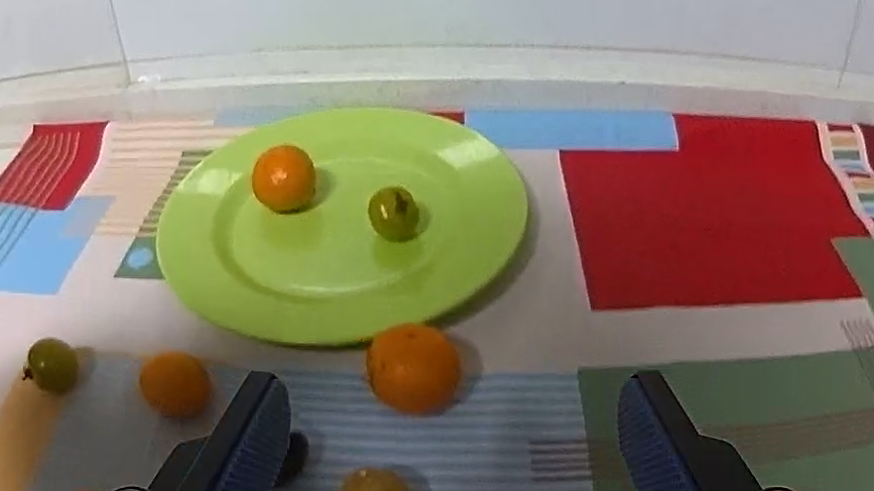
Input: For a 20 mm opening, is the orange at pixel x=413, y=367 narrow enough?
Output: no
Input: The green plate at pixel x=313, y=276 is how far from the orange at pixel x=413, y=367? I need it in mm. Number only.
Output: 106
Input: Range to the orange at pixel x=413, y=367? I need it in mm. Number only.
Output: 250
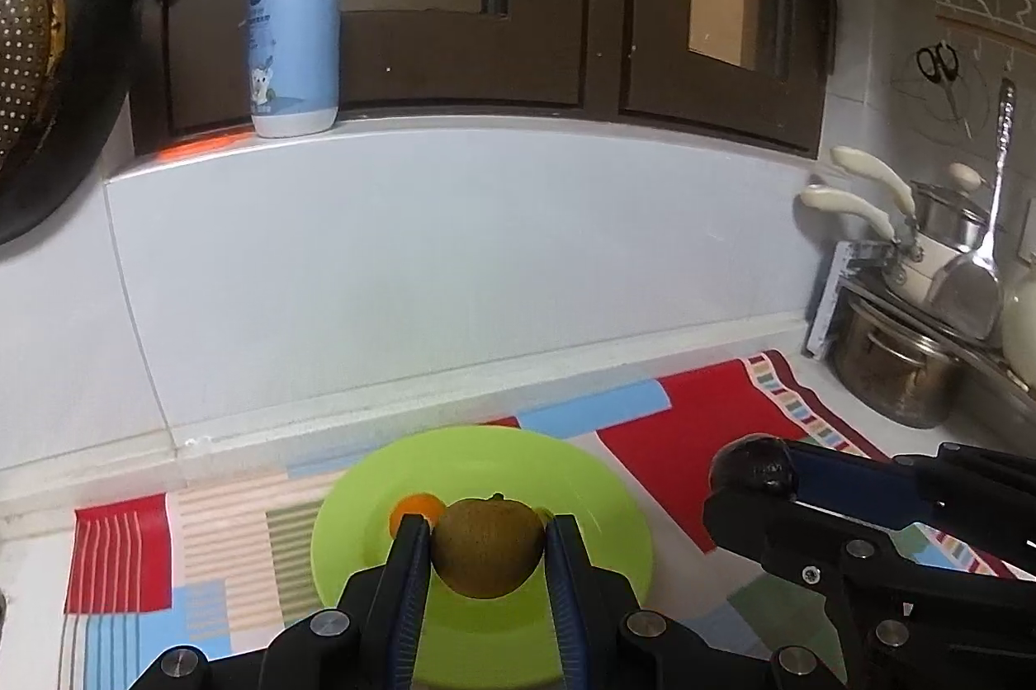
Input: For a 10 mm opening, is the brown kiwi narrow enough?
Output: no
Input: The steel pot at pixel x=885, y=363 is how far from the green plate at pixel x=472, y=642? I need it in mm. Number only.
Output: 540
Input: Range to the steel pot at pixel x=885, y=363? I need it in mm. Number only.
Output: 455
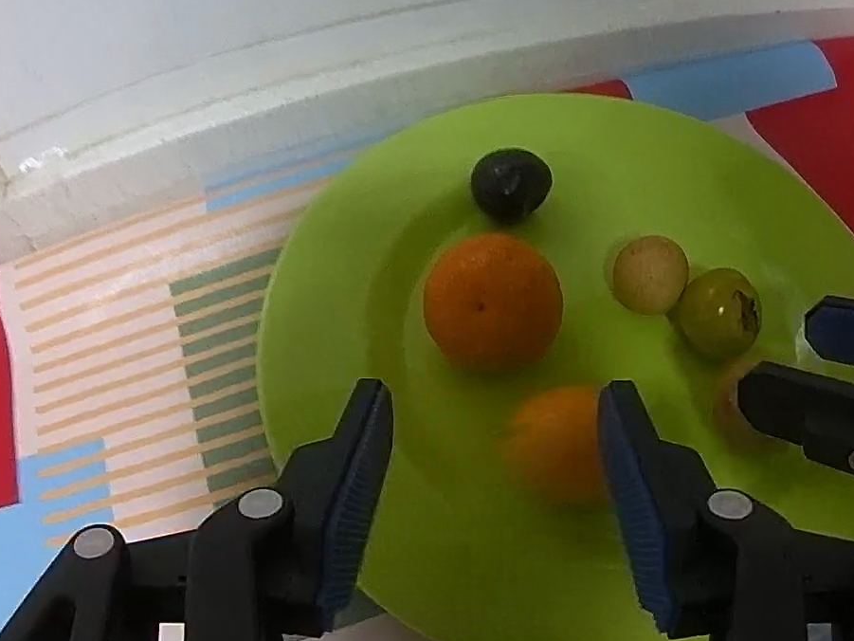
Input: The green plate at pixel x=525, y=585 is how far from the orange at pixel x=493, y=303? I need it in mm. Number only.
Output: 76
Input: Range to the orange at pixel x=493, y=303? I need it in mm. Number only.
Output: 158
